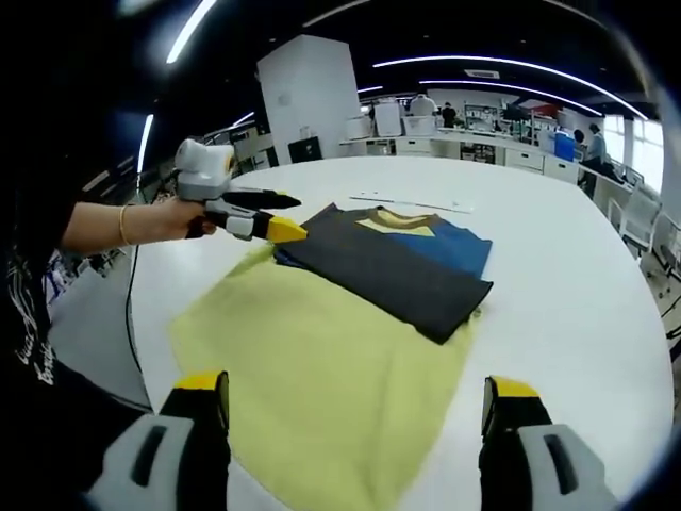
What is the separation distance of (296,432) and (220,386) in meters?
0.095

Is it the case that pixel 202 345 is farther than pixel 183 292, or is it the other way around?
pixel 183 292

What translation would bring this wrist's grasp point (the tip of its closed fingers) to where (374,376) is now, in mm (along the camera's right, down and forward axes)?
(8, 31, 46)

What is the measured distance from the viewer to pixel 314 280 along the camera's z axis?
0.293 m

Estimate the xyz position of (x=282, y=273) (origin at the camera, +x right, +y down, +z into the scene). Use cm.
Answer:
(-10.1, 0.0, 32.0)

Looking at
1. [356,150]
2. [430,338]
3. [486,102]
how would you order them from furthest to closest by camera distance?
[486,102], [356,150], [430,338]

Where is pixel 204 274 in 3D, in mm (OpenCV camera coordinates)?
(-282, 2, 367)

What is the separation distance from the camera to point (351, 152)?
8.841ft

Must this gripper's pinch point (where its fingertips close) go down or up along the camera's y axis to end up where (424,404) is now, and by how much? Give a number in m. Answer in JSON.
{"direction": "down", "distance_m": 0.045}

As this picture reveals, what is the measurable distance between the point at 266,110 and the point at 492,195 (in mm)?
3446

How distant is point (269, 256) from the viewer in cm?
36.6

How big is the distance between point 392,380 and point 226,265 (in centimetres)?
35.4

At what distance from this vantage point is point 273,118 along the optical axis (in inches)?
100.97

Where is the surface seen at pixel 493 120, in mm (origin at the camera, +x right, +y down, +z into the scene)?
(3573, -3832, 3839)

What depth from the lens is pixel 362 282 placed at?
0.882 ft

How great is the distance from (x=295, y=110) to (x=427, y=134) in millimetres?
1756

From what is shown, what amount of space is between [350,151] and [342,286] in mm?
2912

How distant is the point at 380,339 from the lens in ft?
0.671

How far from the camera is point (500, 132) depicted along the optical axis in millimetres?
3665

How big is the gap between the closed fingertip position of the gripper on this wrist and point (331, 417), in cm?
6.7

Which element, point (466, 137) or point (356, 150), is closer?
point (466, 137)

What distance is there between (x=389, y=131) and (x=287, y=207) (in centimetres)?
234.2

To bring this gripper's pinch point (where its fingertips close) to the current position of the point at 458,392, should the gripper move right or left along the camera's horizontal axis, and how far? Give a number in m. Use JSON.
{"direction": "right", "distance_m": 0.074}

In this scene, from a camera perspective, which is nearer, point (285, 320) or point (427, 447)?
point (427, 447)

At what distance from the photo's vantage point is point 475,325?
0.194 metres

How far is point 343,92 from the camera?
253.4cm

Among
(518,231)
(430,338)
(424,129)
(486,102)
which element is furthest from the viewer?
(486,102)
